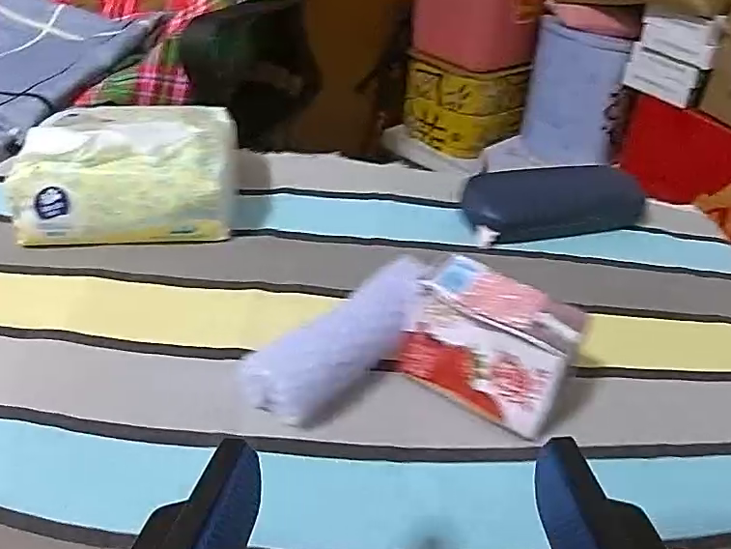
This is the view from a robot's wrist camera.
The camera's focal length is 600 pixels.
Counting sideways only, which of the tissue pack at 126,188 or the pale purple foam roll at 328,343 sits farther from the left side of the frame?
the pale purple foam roll
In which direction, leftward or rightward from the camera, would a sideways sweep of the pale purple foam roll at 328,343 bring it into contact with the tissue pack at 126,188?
leftward
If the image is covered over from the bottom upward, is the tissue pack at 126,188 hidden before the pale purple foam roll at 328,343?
no
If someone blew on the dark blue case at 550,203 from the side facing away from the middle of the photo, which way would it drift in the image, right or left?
left
